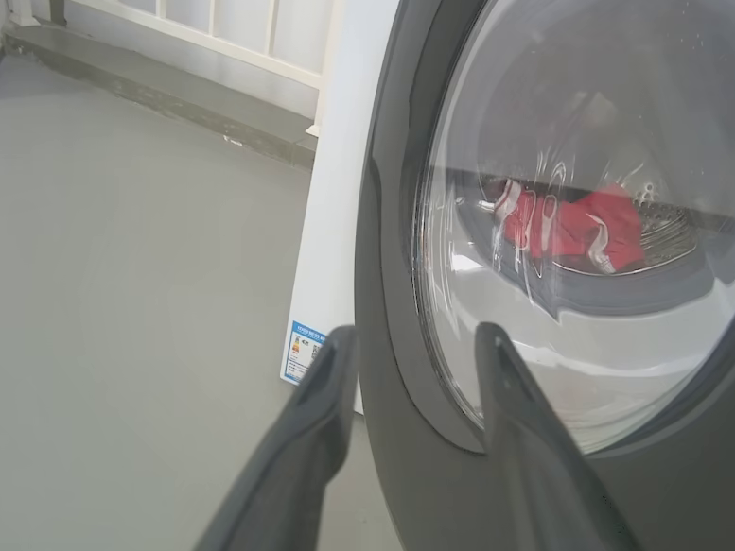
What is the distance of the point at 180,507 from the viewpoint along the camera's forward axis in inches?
21.28

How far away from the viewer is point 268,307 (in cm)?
85.0

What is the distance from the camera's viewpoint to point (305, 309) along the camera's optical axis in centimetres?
61.9

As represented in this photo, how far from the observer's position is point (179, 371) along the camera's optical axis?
0.71 m

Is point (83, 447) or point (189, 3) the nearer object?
point (83, 447)

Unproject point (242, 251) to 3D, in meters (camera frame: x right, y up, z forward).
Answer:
(-0.252, 0.047, 0.960)

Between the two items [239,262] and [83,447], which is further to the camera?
[239,262]

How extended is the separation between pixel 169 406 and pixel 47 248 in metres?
0.43

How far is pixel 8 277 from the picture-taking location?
778 millimetres

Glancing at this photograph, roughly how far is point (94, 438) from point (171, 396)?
102mm

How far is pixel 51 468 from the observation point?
55.2 cm

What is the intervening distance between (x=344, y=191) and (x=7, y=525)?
0.49 m

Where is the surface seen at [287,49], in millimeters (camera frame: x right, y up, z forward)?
(-211, 593, 1206)

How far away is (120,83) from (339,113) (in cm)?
117.9

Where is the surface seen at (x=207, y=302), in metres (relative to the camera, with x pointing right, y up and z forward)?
(-0.279, -0.049, 0.836)

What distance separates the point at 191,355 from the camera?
29.02 inches

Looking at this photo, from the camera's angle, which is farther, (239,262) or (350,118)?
(239,262)

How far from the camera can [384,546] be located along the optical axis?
0.54 m

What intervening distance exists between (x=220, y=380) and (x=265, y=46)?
36.15 inches

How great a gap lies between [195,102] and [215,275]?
59.3cm

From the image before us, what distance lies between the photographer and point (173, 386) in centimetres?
68.3
